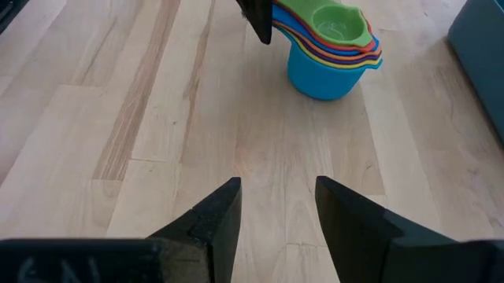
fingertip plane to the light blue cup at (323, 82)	16.7 cm.
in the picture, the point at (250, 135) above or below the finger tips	Above.
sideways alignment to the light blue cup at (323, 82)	Right by 5.9 cm.
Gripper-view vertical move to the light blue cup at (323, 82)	Up.
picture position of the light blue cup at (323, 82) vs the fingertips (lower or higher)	Higher.
